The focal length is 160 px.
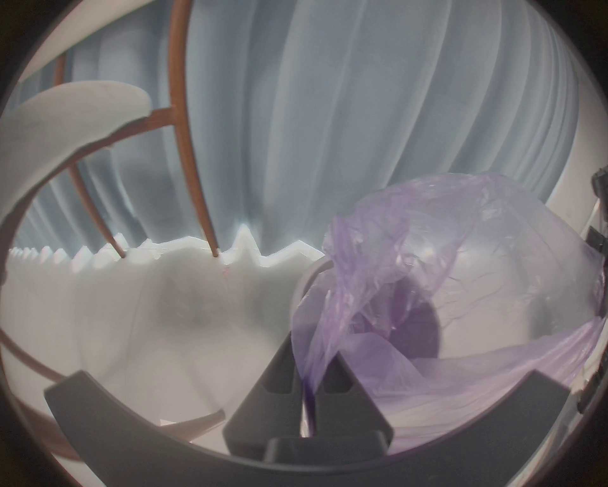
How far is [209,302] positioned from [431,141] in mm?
671

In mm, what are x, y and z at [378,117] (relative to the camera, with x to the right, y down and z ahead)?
(138, -233, 244)

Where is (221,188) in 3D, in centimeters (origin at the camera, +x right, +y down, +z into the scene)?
(-17.7, -11.8, 32.2)

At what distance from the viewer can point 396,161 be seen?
0.274 m

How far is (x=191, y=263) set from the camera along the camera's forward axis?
0.416 metres

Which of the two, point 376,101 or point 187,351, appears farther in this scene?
point 187,351

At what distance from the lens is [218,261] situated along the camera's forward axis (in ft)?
1.463

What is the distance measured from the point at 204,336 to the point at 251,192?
36.9cm

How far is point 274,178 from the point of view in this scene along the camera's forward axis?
29.3cm

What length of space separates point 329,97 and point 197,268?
0.516 meters

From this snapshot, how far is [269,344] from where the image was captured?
0.340 m

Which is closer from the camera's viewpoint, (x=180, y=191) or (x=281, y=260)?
(x=180, y=191)

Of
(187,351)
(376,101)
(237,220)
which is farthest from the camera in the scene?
(237,220)

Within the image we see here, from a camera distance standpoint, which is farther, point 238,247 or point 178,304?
point 238,247

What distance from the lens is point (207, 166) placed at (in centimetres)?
26.2

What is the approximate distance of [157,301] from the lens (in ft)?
1.053

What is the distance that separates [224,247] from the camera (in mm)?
427

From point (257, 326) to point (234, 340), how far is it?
2.48 inches

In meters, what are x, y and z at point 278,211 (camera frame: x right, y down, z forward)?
(-0.057, -0.071, 0.369)

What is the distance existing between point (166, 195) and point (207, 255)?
8.05 inches

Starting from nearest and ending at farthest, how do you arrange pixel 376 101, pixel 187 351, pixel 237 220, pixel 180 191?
pixel 376 101 < pixel 187 351 < pixel 180 191 < pixel 237 220

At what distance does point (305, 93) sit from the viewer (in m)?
0.203

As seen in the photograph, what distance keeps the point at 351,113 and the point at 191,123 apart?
0.947 feet
